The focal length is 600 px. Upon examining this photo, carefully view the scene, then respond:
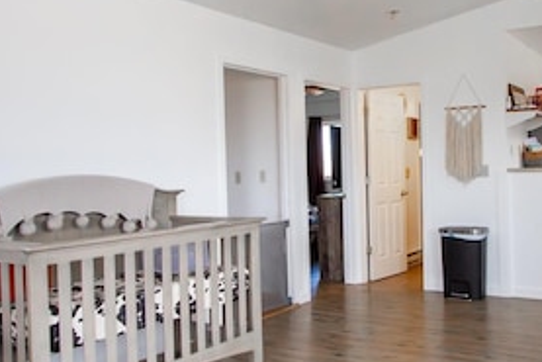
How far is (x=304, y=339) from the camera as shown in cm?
419

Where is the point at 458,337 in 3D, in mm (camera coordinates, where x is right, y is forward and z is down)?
(1301, 3977, 1079)

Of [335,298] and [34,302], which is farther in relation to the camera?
[335,298]

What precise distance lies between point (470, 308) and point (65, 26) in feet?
11.8

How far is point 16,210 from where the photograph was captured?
10.7 ft

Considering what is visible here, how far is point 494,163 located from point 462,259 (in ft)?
3.00

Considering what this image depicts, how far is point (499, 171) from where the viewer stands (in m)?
5.14

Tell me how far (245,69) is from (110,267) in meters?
2.41

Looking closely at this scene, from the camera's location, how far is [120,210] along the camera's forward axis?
12.3 feet

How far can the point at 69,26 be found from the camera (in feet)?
11.8

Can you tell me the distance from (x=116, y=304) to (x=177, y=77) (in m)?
1.79

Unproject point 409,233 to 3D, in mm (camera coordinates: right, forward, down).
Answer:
(1719, 7140, 647)

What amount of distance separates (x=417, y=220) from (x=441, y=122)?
2121 mm

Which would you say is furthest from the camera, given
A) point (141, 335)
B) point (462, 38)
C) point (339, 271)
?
point (339, 271)

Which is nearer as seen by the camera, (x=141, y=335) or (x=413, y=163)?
(x=141, y=335)

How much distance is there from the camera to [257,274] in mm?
3590

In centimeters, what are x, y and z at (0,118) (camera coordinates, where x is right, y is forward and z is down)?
(-134, 330, -32)

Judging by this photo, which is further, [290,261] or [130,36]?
[290,261]

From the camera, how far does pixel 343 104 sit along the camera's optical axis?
6.00 metres

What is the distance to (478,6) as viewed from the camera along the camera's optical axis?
5.16 metres

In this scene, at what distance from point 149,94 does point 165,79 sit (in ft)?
0.58

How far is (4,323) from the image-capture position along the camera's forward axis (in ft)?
8.87

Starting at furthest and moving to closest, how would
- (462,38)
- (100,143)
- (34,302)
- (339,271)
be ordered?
1. (339,271)
2. (462,38)
3. (100,143)
4. (34,302)
